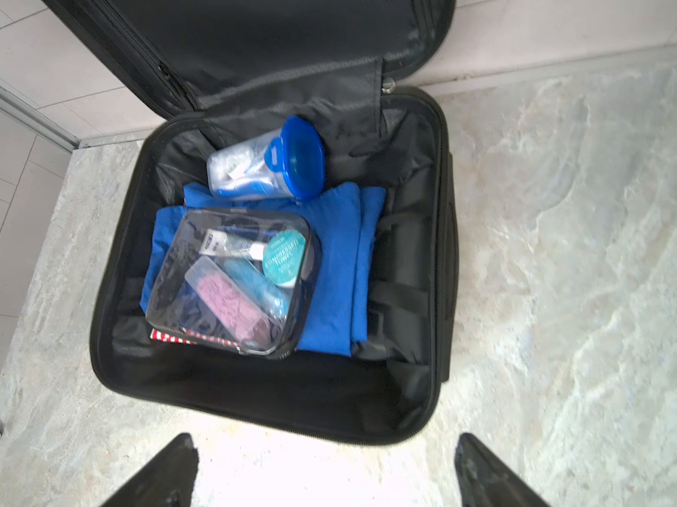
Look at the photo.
**Question:** What horizontal-and-vertical displacement aligns the gripper with the blue-lidded container at [273, 166]? A rough figure will do. Say it as you would aloud.
**Answer:** left by five centimetres; up by five centimetres

**Question:** Looking at the image, how far left or right of the fingertips is the luggage at [230, 66]? A rough figure will do. Say it as you would aloud.
**Answer:** left by ten centimetres

**Question:** Can you tell me how I should move the hand, sideways, vertically and forward or back, to get to the blue lid at [300, 137]? A rough figure will do. Say it as you would aloud.
**Answer:** left by two centimetres; up by seven centimetres; forward by thirty-one centimetres

**Question:** Determine the axial distance between the fingertips and the blue-lidded container at [273, 166]. A rough figure will do. Say it as you would aloud.
**Answer:** twenty-eight centimetres

**Question:** From the gripper's perspective, how far above or below its aim is the luggage at [230, 66]? A rough figure will do. Say it as you would aloud.
**Answer:** up by fifteen centimetres

**Question:** what is distance of the luggage at [230, 66] to the camera
A rough figure will do. Say it as you would aloud.
**Answer:** thirty-five centimetres

